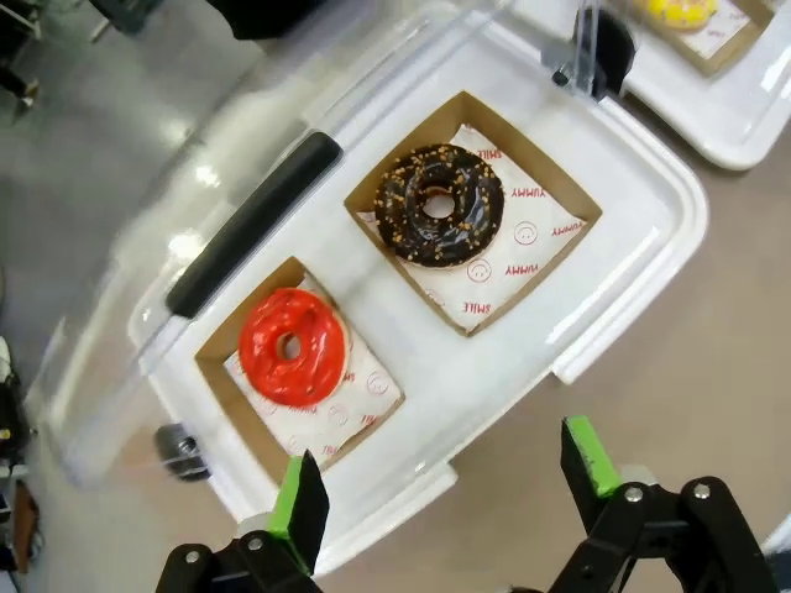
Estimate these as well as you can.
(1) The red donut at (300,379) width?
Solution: Around 0.086 m across.
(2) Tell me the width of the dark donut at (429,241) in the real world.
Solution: 0.089 m wide.
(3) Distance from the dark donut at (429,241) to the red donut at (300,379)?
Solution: ~0.136 m
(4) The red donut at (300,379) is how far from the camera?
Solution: Close to 0.321 m.
